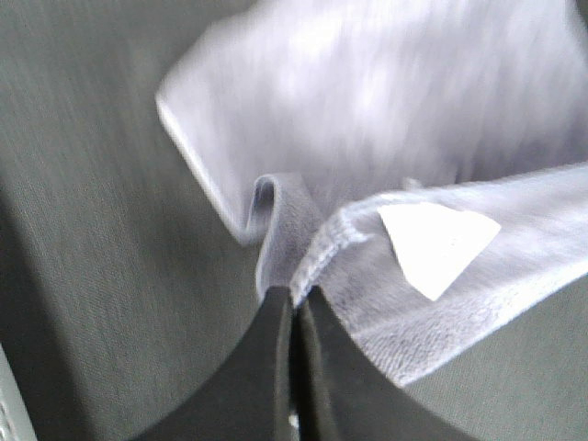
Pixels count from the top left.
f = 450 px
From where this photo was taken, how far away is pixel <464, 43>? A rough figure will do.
Roughly 32 centimetres
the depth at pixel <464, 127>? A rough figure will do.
Roughly 32 centimetres
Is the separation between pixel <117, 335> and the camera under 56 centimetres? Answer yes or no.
Yes
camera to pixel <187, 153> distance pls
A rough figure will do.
Roughly 30 centimetres
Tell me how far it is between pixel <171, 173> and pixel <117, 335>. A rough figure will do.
Roughly 11 centimetres
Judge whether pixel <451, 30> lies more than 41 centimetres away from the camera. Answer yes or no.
No
